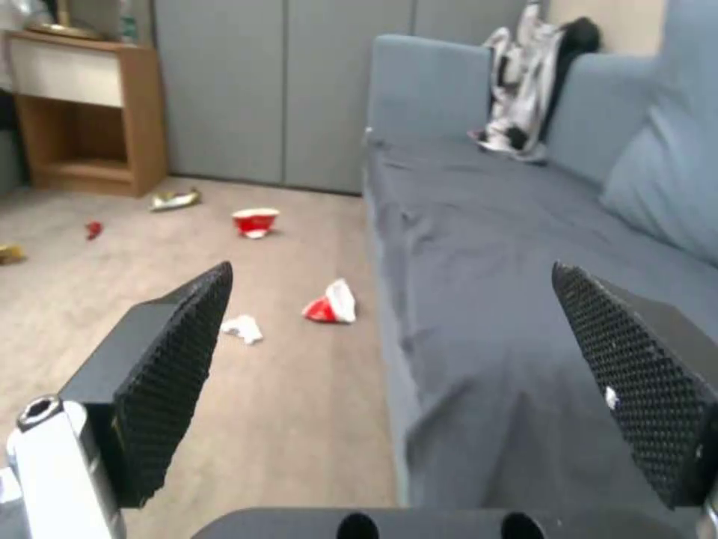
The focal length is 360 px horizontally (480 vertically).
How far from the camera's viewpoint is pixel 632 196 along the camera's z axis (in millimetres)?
802

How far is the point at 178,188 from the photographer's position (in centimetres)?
167.3

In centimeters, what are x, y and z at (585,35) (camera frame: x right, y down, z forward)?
(74.1, -57.3, 117.2)

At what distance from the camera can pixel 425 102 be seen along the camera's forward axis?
60.02 inches

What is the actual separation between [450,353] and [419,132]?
1.26 m

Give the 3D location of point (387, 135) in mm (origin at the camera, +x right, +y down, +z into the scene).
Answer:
(100, -357, 1295)

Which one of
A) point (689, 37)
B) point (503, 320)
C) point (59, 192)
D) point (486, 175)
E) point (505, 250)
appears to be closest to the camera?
point (503, 320)

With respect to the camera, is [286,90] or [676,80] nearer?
[676,80]

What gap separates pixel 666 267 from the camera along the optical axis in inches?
24.38

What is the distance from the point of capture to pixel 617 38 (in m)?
1.11

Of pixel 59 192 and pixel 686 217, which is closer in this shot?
pixel 686 217

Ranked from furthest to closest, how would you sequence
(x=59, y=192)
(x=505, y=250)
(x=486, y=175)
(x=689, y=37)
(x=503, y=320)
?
(x=59, y=192)
(x=486, y=175)
(x=689, y=37)
(x=505, y=250)
(x=503, y=320)

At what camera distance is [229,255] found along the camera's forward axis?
1.20 metres

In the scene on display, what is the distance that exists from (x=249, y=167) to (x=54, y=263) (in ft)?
2.96

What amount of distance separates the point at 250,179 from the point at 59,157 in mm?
790

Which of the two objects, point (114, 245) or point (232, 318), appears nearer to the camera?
point (232, 318)

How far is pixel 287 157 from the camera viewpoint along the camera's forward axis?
5.857ft

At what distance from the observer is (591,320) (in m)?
0.10

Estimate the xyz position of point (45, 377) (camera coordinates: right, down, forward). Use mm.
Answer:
(-603, 156, 696)

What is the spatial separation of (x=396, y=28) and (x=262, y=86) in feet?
2.08

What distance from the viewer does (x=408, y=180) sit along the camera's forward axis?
0.86 m

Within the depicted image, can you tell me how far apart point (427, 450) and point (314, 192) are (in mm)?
1505

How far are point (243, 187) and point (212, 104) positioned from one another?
31.2 cm
